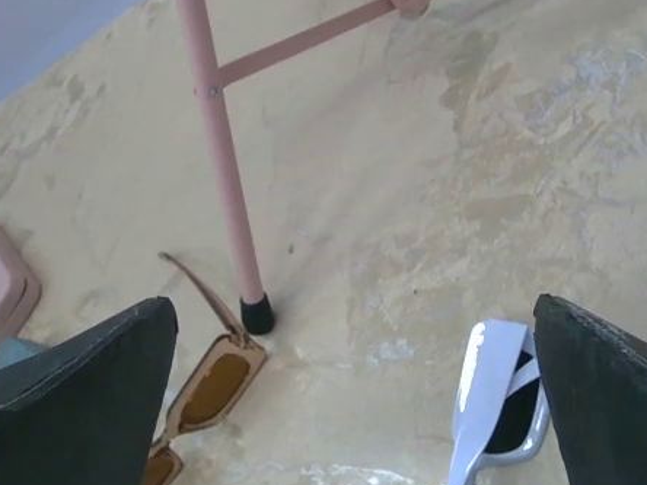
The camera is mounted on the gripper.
Depth-wise, the spot at pixel (228, 51) exceeds the spot at pixel (602, 0) by 20.2 centimeters.
Comparing the spot at pixel (604, 18) with the white sunglasses at pixel (483, 459), the nearer to the camera is the white sunglasses at pixel (483, 459).
Taking depth into account, the spot at pixel (367, 292) and the white sunglasses at pixel (483, 459) are 11.8 centimeters apart.
Comparing the spot at pixel (257, 223) and the spot at pixel (263, 312), the smaller distance from the camera belongs to the spot at pixel (263, 312).
Measured from the camera, the spot at pixel (367, 292) is 36.9 centimeters away.
The image puts the spot at pixel (453, 239) at a depth of 34.9 centimeters.
